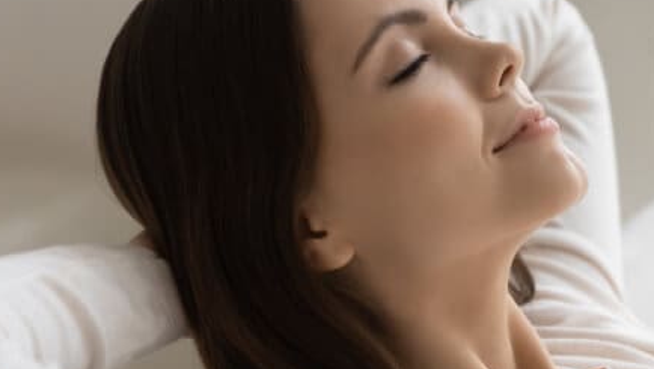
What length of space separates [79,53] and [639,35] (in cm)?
100

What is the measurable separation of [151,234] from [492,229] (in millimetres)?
188

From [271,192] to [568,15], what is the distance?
1.77 ft

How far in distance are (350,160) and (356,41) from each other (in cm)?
6

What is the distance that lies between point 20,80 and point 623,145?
110 cm

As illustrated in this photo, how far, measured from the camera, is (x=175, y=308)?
0.95 meters

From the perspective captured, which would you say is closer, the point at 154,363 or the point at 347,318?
the point at 347,318

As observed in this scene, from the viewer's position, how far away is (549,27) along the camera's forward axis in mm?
1398

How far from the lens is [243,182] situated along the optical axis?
3.11 ft

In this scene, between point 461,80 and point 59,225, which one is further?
point 59,225

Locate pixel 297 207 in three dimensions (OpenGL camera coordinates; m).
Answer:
(-0.02, -0.01, -0.98)

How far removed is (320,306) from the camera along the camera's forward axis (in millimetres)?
978

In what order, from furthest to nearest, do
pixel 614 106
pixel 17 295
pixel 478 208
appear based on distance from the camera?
1. pixel 614 106
2. pixel 478 208
3. pixel 17 295

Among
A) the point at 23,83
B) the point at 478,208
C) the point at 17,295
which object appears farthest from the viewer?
the point at 23,83

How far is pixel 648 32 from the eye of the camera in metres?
2.54

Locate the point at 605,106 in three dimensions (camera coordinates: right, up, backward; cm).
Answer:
(22, 6, -139)

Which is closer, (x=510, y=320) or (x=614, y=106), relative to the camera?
(x=510, y=320)

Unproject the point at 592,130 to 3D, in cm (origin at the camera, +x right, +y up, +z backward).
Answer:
(20, 4, -136)

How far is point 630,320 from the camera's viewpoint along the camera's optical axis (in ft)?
4.05

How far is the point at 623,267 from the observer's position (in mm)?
1559

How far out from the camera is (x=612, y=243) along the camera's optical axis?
132cm

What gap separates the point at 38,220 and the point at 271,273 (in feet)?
6.36

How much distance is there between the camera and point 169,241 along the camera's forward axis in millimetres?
963
